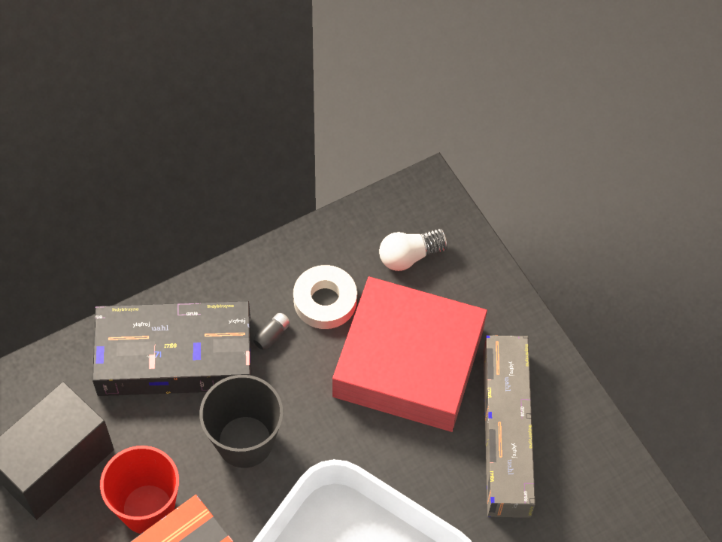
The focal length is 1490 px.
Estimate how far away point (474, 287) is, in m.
1.668
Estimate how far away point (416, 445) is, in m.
1.575
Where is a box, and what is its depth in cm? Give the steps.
Location: (170, 347)
Endpoints: (94, 351), (251, 345)
Size in pixels = sqrt((251 - 94)^2 + (351 - 345)^2) = 157 px
Actual size: about 16.6 cm
Distance = focal length * actual size / size in pixels = 1490 * 16.6 / 157 = 157.5 cm
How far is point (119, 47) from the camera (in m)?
1.849
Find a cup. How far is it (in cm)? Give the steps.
Location: (140, 486)
Endpoints: (109, 508), (173, 462)
Size in pixels = sqrt((173 - 109)^2 + (508 - 462)^2) = 79 px
Actual size: about 7.7 cm
Distance = focal length * actual size / size in pixels = 1490 * 7.7 / 79 = 145.2 cm
